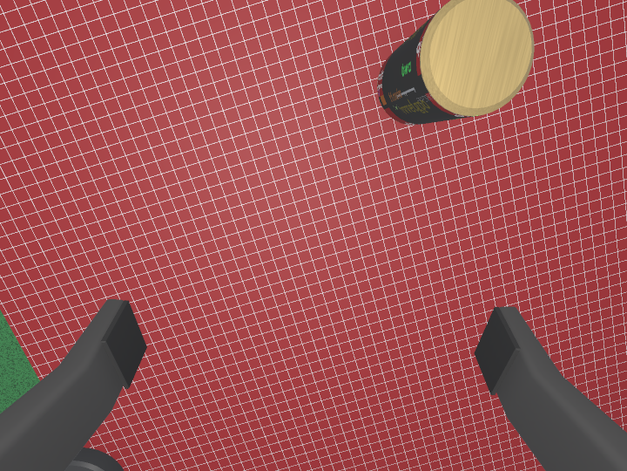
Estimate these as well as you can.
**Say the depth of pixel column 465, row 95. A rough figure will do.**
Pixel column 465, row 95 is at a depth of 213 mm.

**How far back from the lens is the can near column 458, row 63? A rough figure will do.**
The camera is separated from the can near column 458, row 63 by 208 mm.

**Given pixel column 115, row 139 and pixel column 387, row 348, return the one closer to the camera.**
In the comparison between pixel column 115, row 139 and pixel column 387, row 348, the closer to the camera is pixel column 115, row 139.

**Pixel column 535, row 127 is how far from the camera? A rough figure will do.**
The range from the camera to pixel column 535, row 127 is 340 mm.

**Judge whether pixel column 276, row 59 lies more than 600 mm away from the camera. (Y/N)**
N.

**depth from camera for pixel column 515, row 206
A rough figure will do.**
The camera's distance to pixel column 515, row 206 comes out to 357 mm.

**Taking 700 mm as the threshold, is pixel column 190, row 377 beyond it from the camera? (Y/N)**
N.

